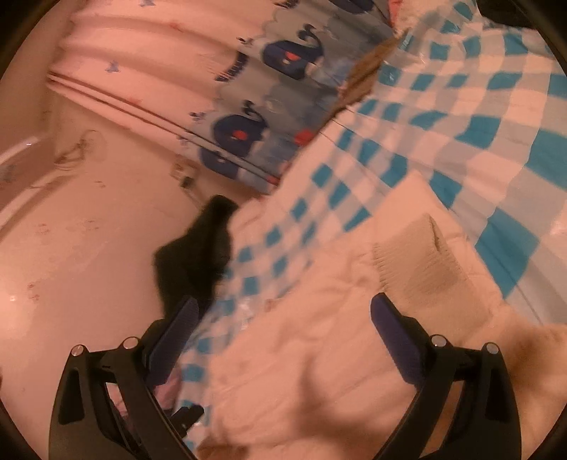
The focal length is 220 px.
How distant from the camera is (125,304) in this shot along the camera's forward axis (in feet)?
2.406

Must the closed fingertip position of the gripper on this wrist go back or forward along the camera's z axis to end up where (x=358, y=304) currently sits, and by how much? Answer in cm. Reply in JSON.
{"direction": "forward", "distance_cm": 2.4}

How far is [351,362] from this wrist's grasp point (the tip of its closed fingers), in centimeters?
6.8

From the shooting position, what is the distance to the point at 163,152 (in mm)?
1018

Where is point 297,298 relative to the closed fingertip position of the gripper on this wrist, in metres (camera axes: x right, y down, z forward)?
(0.010, 0.025, 0.084)

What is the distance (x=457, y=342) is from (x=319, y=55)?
905 mm

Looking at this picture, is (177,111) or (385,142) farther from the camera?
(177,111)

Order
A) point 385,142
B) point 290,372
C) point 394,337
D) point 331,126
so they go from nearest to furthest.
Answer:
1. point 394,337
2. point 290,372
3. point 385,142
4. point 331,126

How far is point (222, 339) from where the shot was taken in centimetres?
55.9

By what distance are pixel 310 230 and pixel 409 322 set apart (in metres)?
0.415

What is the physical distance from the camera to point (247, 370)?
0.227 metres

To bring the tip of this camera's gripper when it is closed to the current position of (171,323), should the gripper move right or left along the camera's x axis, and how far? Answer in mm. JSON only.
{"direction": "left", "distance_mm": 52}

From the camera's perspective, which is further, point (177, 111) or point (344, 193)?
point (177, 111)

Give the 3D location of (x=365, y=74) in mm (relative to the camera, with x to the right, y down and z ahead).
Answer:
(229, -469, 471)

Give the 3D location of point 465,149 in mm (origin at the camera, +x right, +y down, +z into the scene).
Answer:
(206, -101, 173)

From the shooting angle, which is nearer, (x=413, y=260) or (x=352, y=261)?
(x=413, y=260)

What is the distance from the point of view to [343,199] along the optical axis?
42.1 centimetres

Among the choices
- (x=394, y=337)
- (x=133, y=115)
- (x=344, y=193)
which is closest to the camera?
(x=394, y=337)

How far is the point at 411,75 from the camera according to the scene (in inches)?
12.84

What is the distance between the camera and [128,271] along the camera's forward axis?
0.834 m

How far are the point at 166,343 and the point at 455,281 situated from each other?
0.529ft

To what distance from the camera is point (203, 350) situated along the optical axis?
1.833 feet

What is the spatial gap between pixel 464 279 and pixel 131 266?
1150 millimetres

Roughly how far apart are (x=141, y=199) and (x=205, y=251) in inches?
28.98

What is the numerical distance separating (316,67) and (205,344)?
100.9cm

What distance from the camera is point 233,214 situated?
87.5cm

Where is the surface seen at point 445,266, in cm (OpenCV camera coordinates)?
(10.2, 1.9, 11.3)
